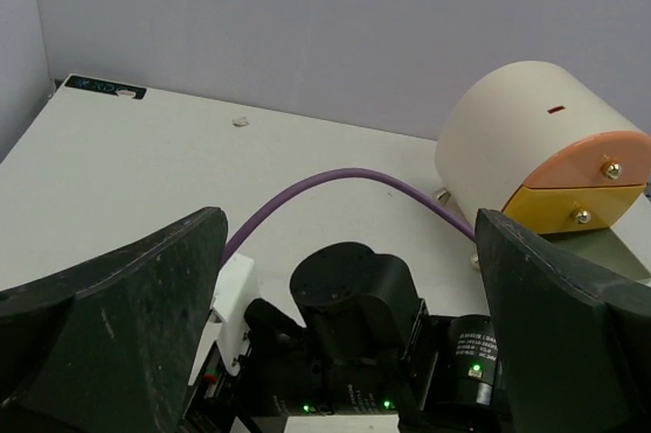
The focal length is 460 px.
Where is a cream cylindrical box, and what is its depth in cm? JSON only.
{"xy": [531, 147], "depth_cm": 52.3}
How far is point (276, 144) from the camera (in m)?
0.73
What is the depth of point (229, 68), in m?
0.73
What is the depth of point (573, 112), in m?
0.53
